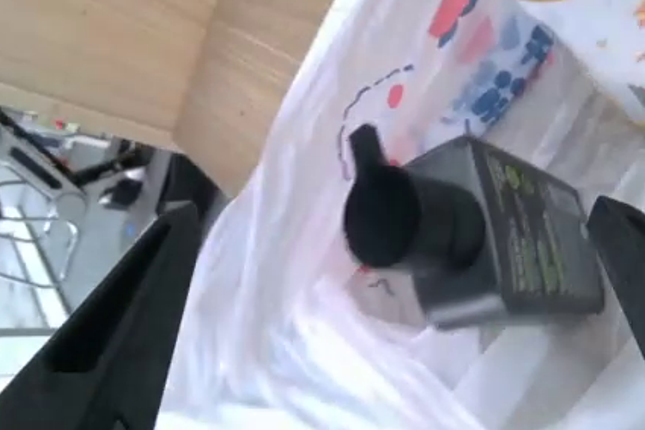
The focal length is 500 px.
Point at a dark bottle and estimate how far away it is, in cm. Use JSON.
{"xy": [463, 219], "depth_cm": 15.5}
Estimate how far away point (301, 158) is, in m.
0.229
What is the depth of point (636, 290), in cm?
10.2
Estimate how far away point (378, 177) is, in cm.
14.7
